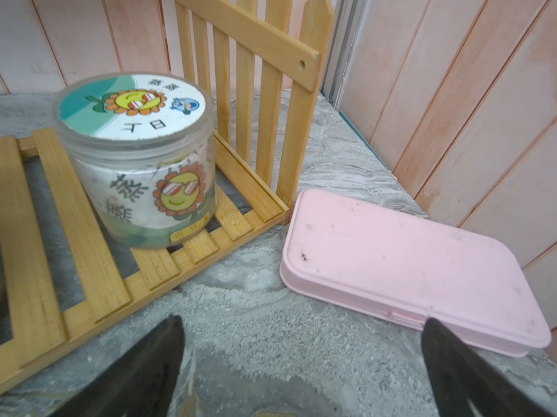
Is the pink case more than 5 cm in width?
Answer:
Yes
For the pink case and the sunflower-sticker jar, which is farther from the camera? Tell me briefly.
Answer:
The pink case, I'd say.
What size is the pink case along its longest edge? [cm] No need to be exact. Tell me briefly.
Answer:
I'd put the pink case at 20 cm.
